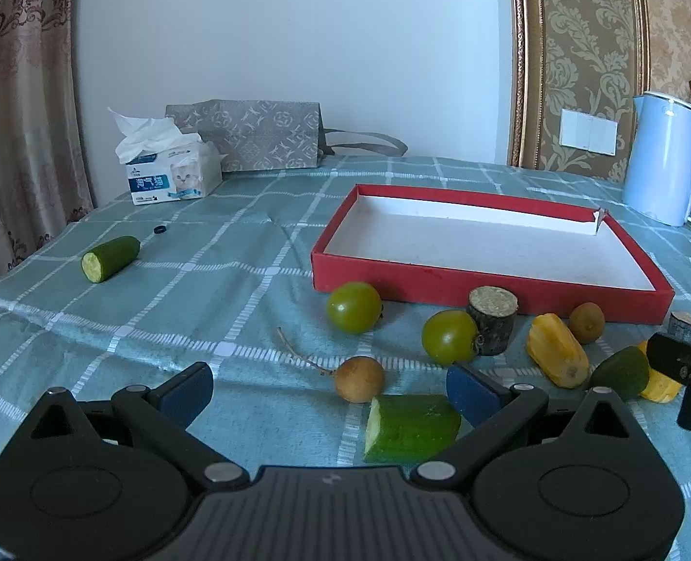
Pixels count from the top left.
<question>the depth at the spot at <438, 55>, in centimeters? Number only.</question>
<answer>72.8</answer>
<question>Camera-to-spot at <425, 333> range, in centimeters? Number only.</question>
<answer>21.2</answer>
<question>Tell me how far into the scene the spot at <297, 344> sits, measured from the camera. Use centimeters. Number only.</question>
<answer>23.3</answer>
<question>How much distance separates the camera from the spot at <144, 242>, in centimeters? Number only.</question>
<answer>37.8</answer>
